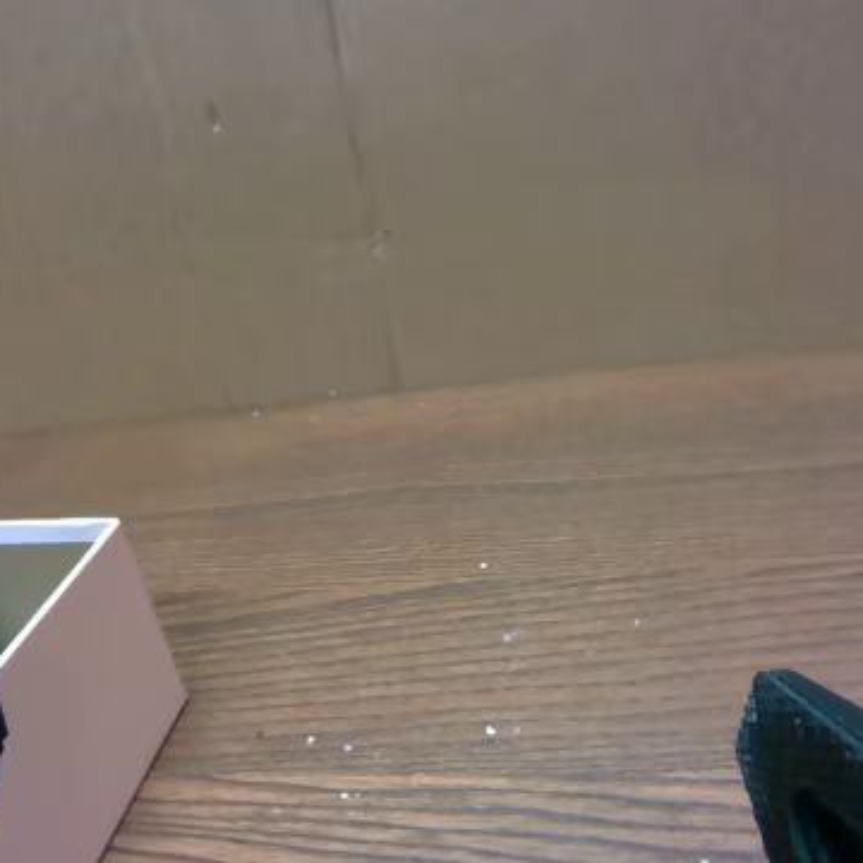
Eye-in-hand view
The fingertips would draw level with the box at (27, 583) after a forward move of 21.9cm.
The horizontal offset in the image from the tool tip to the box at (27, 583) is 15.3cm to the left.
